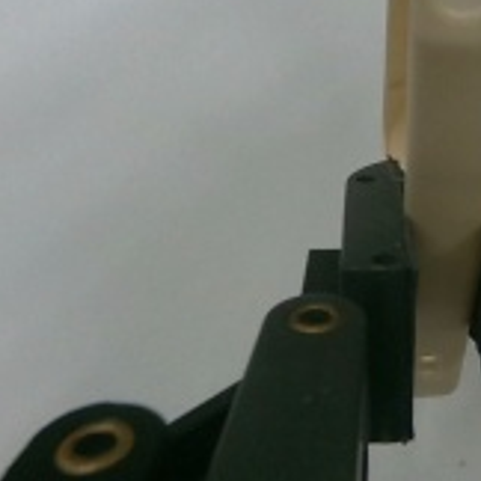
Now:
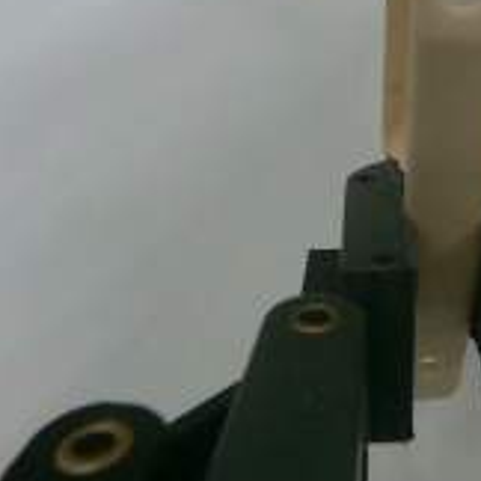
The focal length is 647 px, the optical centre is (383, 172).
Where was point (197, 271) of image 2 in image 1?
[243, 223]
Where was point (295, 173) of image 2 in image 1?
[331, 129]
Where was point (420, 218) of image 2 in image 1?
on the gripper
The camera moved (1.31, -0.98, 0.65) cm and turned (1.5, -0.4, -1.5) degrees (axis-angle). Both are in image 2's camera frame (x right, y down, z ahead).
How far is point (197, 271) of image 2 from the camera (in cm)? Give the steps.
Match in image 1: (243, 223)
Lens distortion: small
Corrected for the turn = (243, 223) rotated by (-1.5, 0.4, 1.5) degrees = (246, 236)
Shift in x = 246 - 197 = 49 px
Pixels from centre = 246 - 383 = -137 px
Depth = (focal length · move right - pixels from centre · move ahead) / shift = (647 · 1.31 - (-137) · 0.65) / 49 = (847.57 - (-89.05)) / 49 = 936.62 / 49 = 19.1 cm
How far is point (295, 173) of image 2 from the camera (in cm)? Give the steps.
Match in image 1: (331, 129)
Lens distortion: small
Corrected for the turn = (331, 129) rotated by (-1.5, 0.4, 1.5) degrees = (337, 145)
Shift in x = 337 - 295 = 42 px
Pixels from centre = 337 - 383 = -46 px
Depth = (focal length · move right - pixels from centre · move ahead) / shift = (647 · 1.31 - (-46) · 0.65) / 42 = (847.57 - (-29.9)) / 42 = 877.47 / 42 = 20.9 cm
